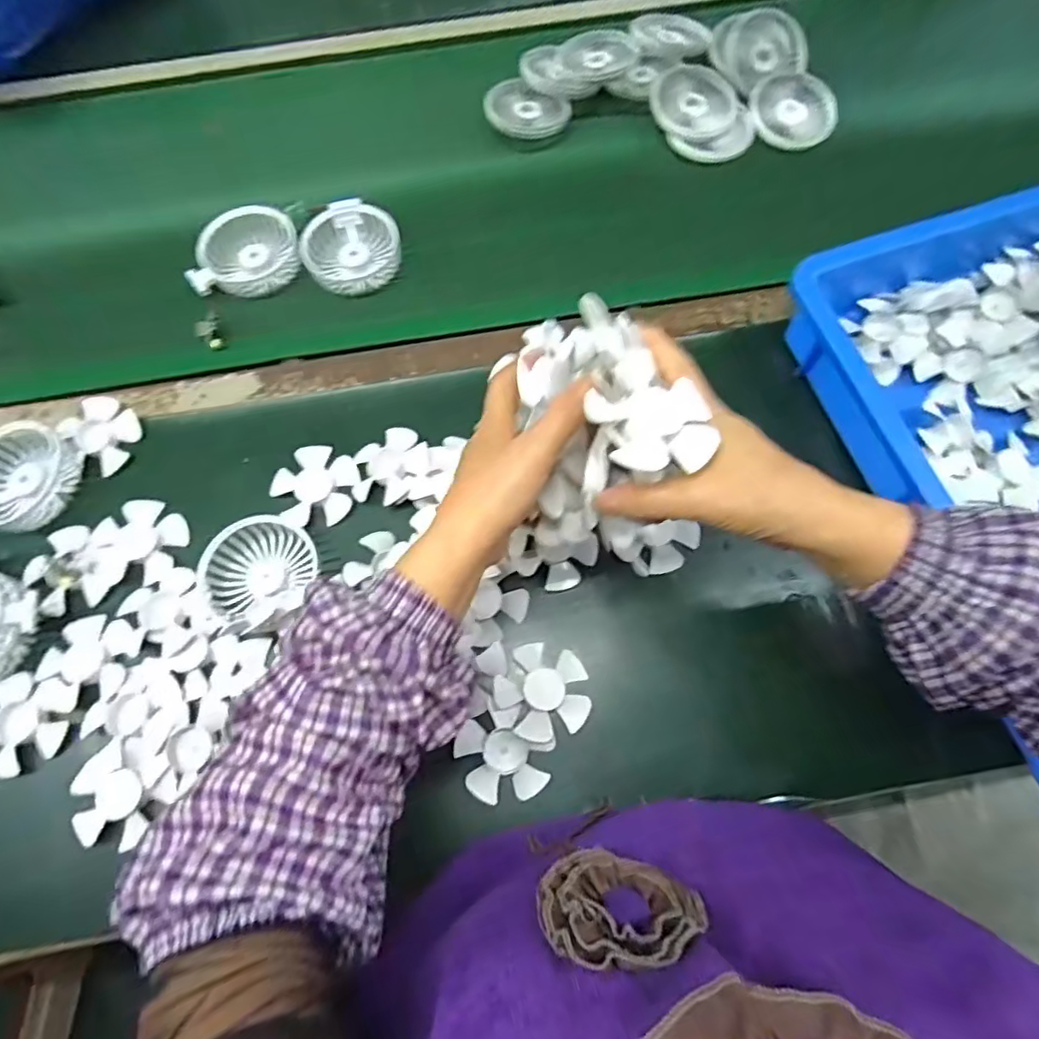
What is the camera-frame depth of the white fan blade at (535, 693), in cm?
43.7
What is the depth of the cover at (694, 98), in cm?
62.6
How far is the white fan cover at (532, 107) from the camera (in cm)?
63.8
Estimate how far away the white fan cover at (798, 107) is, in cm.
63.3
